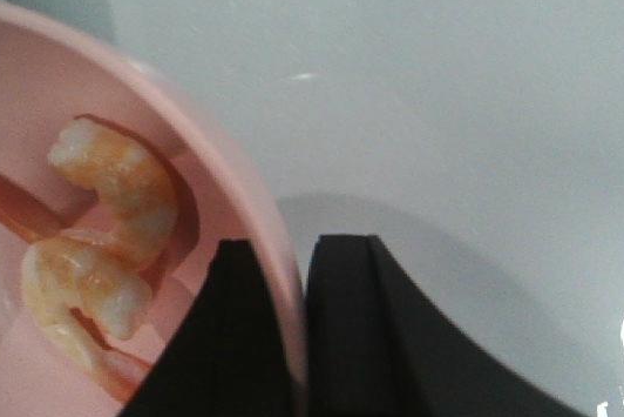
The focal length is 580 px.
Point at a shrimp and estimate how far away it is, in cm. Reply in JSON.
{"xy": [82, 280], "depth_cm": 14.4}
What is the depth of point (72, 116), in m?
0.14
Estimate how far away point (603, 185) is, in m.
0.16
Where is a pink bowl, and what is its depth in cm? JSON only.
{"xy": [4, 73], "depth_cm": 13.5}
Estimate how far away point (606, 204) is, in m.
0.16
